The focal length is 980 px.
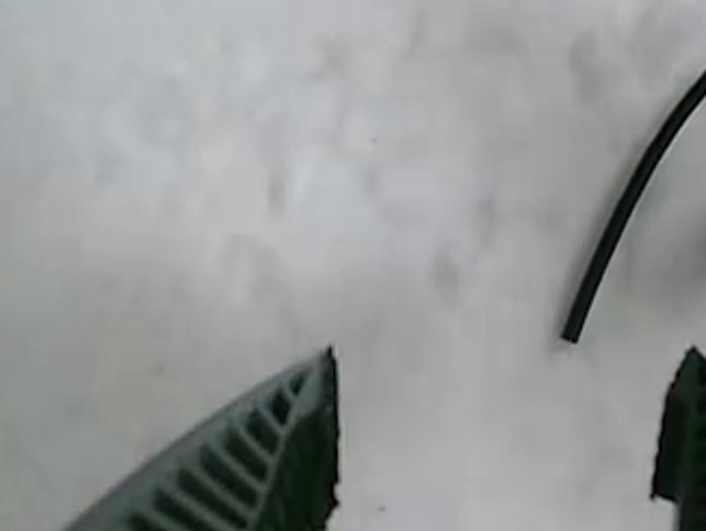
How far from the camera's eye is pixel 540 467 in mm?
171

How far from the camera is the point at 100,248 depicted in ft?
0.618

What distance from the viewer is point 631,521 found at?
0.167m

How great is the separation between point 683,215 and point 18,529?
130 mm

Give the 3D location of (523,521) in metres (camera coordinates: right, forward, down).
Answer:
(0.029, 0.169, 0.043)

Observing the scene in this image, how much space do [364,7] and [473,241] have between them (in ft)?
0.176

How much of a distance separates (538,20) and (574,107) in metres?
0.020

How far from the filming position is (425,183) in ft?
0.608

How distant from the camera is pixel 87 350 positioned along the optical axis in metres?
0.183

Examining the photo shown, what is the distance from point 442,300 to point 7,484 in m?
0.083

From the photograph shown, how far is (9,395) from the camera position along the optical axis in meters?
0.183

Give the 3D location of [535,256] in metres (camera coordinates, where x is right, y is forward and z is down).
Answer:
(0.034, 0.180, -0.002)

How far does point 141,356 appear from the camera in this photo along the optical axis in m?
0.182

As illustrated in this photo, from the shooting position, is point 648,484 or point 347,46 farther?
point 347,46

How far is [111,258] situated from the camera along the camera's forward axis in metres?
0.188

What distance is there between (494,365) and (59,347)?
0.261 ft

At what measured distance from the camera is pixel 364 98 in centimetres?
19.1

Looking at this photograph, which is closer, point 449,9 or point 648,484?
point 648,484

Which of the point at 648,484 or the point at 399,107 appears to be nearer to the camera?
the point at 648,484

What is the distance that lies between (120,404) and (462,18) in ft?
0.322

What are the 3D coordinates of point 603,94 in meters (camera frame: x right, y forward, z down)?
(0.048, 0.186, -0.033)
